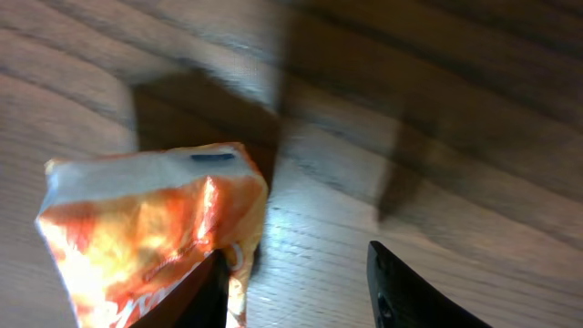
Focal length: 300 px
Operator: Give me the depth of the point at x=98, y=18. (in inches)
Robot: 3.2 inches
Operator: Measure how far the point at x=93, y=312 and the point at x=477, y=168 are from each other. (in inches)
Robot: 4.7 inches
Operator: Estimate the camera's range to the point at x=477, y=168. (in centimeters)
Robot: 8.9 centimeters
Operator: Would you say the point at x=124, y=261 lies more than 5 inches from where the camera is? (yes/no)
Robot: No
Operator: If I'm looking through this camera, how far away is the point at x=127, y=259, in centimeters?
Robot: 7.9 centimeters
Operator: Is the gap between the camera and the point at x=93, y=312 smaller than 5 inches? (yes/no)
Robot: Yes
